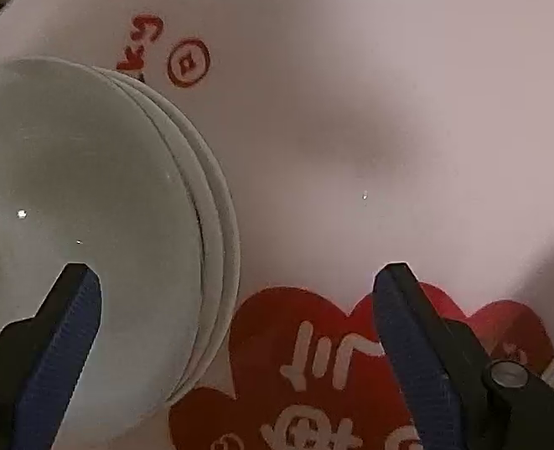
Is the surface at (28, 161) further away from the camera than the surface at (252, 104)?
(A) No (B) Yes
A
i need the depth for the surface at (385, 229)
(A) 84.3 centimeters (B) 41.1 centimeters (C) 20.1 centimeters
C
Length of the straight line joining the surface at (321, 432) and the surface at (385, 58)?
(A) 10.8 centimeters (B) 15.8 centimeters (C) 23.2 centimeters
B
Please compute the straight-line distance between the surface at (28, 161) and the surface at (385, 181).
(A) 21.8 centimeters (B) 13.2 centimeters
B
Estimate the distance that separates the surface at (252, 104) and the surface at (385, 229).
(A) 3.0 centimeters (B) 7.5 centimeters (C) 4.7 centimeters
B
